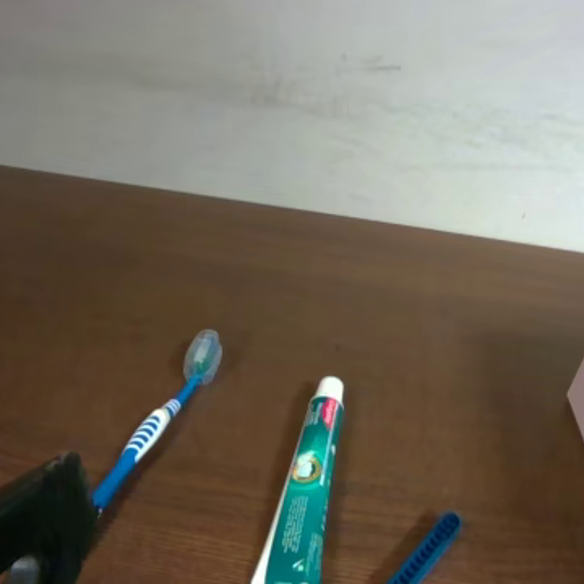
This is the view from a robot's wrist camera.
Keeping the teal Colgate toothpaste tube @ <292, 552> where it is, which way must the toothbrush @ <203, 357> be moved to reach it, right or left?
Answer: right
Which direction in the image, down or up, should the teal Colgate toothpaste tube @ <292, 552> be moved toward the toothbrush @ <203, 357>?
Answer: up
